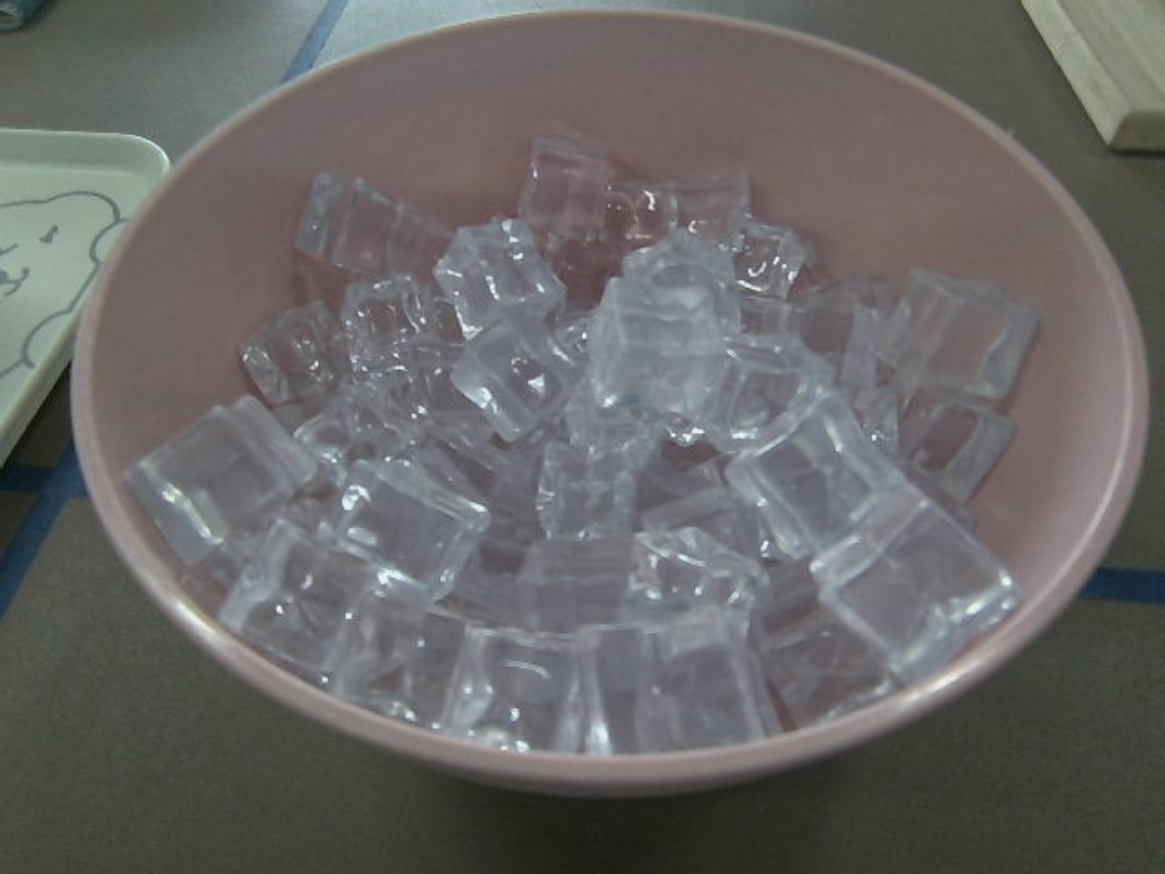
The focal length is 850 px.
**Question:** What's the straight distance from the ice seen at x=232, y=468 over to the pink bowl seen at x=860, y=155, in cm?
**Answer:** The segment joining the ice seen at x=232, y=468 and the pink bowl seen at x=860, y=155 has a length of 16.1 centimeters.

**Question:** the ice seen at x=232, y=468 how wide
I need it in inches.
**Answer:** The true width of the ice seen at x=232, y=468 is 0.8 inches.

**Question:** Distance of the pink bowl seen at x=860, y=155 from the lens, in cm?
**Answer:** Looking through the camera, the pink bowl seen at x=860, y=155 is about 20.8 centimeters away.

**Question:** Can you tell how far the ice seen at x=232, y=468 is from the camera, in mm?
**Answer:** The ice seen at x=232, y=468 sits 150 millimeters from the camera.

